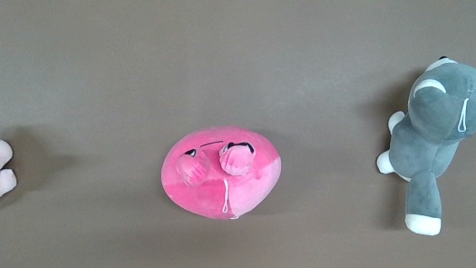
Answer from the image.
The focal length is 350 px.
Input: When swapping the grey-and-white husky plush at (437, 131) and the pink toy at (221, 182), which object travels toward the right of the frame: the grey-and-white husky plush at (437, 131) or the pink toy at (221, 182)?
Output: the pink toy
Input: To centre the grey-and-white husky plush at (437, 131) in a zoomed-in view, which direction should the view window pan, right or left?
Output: right
